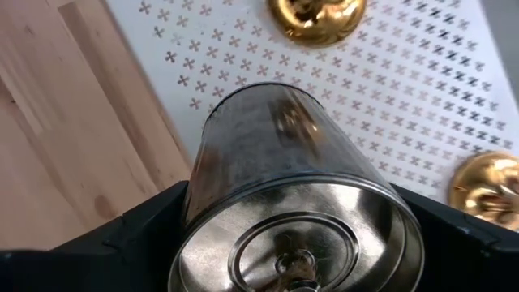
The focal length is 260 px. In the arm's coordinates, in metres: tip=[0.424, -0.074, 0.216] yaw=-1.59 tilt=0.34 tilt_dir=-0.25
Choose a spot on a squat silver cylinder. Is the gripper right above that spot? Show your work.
Squat silver cylinder: at (290, 199)
Spot straight below the gripper: (290, 191)
Gap right in the picture ≈ -0.006 m
Gap up in the picture ≈ 0.005 m (as if seen from straight overhead; perspective puts the point's pixel below the landing spot)
Picture right, in the arm's axes = (cos(yaw), sin(yaw)) = (cos(-1.59), sin(-1.59)) = (-0.019, -1.000)
Picture up, in the arm's axes = (-sin(yaw), cos(yaw)) = (1.000, -0.019)
Move = gap right × picture right + gap up × picture up = -0.006 × (-0.019, -1.000) + 0.005 × (1.000, -0.019) = (0.005, 0.006) m
Goal = tip + move = (0.424, -0.074) + (0.005, 0.006) = (0.429, -0.068) m
Length of the move = √(0.005² + 0.006²) = 0.008 m
Lined up (within 0.02 m)? 0.008 < 0.02, so yes
